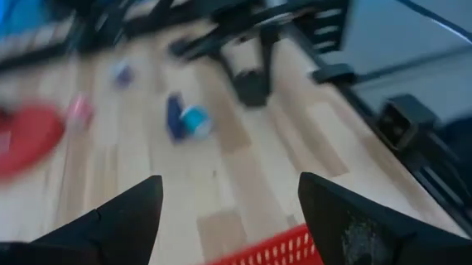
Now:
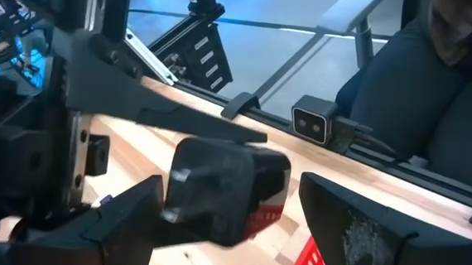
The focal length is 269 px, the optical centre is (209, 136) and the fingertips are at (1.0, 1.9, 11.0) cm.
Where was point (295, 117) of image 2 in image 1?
[384, 111]
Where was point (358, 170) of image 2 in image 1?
[414, 191]
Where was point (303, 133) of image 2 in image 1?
[381, 130]
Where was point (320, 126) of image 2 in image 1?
[403, 131]
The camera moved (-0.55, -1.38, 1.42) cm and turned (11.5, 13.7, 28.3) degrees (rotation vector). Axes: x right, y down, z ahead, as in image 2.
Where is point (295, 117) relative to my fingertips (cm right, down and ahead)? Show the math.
In image 1: (384, 111)
Lens distortion: small
Without the rotation = (384, 111) rotated by (-11.5, -13.7, -28.3) degrees = (287, 107)
Shift in y = 107 - 117 = -10 px
Pixels from centre = 107 - 136 = -29 px
Depth = (focal length * move down - pixels from centre * move ahead) / shift = (269 * (-1.38) - (-29) * 1.42) / (-10) = (-371.22 - (-41.18)) / (-10) = -330.04 / (-10) = 33.0 cm
Right of the camera = (x - centre x) * depth / focal length = (295 - 209) * 33.0 / 269 = 10.6 cm
Down from the camera = (y - centre y) * depth / focal length = (117 - 136) * 33.0 / 269 = -2.3 cm
From the fingertips = (right, down, depth) - fingertips = (10.6, -2.3, 33.0) - (1.0, 1.9, 11.0) = (9.6, -4.2, 22.0) cm
Between the fingers? no
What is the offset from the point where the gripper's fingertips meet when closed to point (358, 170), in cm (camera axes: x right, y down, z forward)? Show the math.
In image 1: (414, 191)
Lens distortion: small
Without the rotation = (414, 191) rotated by (-11.5, -13.7, -28.3) degrees = (345, 156)
Shift in y = 156 - 170 = -14 px
Pixels from centre = 156 - 136 = 20 px
Depth = (focal length * move down - pixels from centre * move ahead) / shift = (269 * (-1.38) - 20 * 1.42) / (-14) = (-371.22 - 28.4) / (-14) = -399.62 / (-14) = 28.5 cm
Right of the camera = (x - centre x) * depth / focal length = (358 - 209) * 28.5 / 269 = 15.8 cm
Down from the camera = (y - centre y) * depth / focal length = (170 - 136) * 28.5 / 269 = 3.6 cm
From the fingertips = (right, down, depth) - fingertips = (15.8, 3.6, 28.5) - (1.0, 1.9, 11.0) = (14.8, 1.7, 17.5) cm
Between the fingers? no
